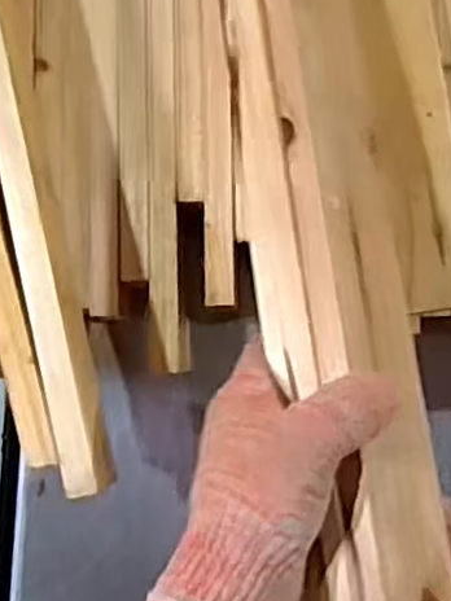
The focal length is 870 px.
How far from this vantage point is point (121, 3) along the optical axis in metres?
0.575

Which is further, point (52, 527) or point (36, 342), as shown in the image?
point (52, 527)

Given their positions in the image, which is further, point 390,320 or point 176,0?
point 176,0

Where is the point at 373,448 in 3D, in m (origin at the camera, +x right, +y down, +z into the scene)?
(0.070, 0.070, 0.418)

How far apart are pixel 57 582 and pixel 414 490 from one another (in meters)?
0.287

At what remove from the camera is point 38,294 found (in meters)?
0.492

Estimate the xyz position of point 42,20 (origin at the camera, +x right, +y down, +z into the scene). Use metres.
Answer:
(-0.123, -0.188, 0.572)

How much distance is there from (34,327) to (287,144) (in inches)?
6.86

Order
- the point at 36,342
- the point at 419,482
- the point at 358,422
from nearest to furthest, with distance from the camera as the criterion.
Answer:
the point at 358,422 → the point at 419,482 → the point at 36,342

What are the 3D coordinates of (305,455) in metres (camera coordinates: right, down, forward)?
(0.035, 0.067, 0.386)

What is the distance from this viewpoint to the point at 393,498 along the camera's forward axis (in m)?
0.418

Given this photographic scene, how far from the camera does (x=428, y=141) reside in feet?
1.752

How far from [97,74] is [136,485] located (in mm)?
282

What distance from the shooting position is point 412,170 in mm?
530

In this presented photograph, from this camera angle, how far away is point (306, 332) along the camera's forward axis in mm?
435

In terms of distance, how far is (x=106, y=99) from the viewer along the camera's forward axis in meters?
0.569

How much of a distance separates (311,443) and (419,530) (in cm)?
8.2

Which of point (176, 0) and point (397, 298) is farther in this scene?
point (176, 0)

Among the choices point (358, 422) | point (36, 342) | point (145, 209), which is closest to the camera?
point (358, 422)

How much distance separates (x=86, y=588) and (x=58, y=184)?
0.904 ft

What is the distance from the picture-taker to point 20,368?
0.490 meters

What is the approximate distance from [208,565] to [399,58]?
327 mm

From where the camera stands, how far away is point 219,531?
15.41 inches
